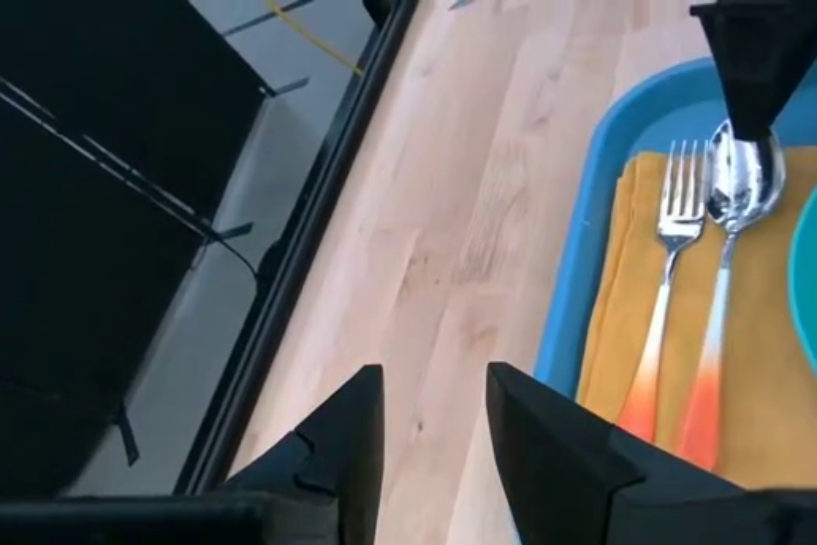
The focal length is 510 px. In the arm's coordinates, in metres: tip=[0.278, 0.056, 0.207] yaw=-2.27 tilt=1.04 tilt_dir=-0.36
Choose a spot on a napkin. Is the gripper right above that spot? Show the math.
Napkin: pixel (781, 428)
Going straight down, the gripper lands at: (600, 529)
Gap right in the image ≈ 0.089 m
Gap up in the image ≈ 0.033 m
Image right, in the arm's axes = (cos(yaw), sin(yaw)) = (cos(-2.27), sin(-2.27)) = (-0.644, -0.765)
Image up, in the arm's axes = (-sin(yaw), cos(yaw)) = (0.765, -0.644)
Move = gap right × image right + gap up × image up = 0.089 × (-0.644, -0.765) + 0.033 × (0.765, -0.644) = (-0.032, -0.089) m
Target = tip + move = (0.278, 0.056) + (-0.032, -0.089) = (0.246, -0.033) m
Length of the move = √((-0.032)² + (-0.089)²) = 0.095 m
Lined up (within 0.02 m)? 0.095 ≥ 0.02, so no
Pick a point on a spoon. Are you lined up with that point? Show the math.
Spoon: pixel (746, 173)
Going straight down, the gripper lands at: (600, 529)
Gap right in the image ≈ 0.121 m
Gap up in the image ≈ 0.166 m
Image right, in the arm's axes = (cos(yaw), sin(yaw)) = (cos(-2.27), sin(-2.27)) = (-0.644, -0.765)
Image up, in the arm's axes = (-sin(yaw), cos(yaw)) = (0.765, -0.644)
Move = gap right × image right + gap up × image up = 0.121 × (-0.644, -0.765) + 0.166 × (0.765, -0.644) = (0.049, -0.199) m
Target = tip + move = (0.278, 0.056) + (0.049, -0.199) = (0.327, -0.143) m
Length of the move = √(0.049² + (-0.199)²) = 0.205 m
Lined up (within 0.02 m)? 0.205 ≥ 0.02, so no
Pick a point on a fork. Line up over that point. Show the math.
Fork: pixel (683, 198)
Going straight down, the gripper lands at: (600, 529)
Gap right in the image ≈ 0.091 m
Gap up in the image ≈ 0.176 m
Image right, in the arm's axes = (cos(yaw), sin(yaw)) = (cos(-2.27), sin(-2.27)) = (-0.644, -0.765)
Image up, in the arm's axes = (-sin(yaw), cos(yaw)) = (0.765, -0.644)
Move = gap right × image right + gap up × image up = 0.091 × (-0.644, -0.765) + 0.176 × (0.765, -0.644) = (0.076, -0.183) m
Target = tip + move = (0.278, 0.056) + (0.076, -0.183) = (0.354, -0.127) m
Length of the move = √(0.076² + (-0.183)²) = 0.198 m
Lined up to begin with (within 0.02 m)? 0.198 ≥ 0.02, so no
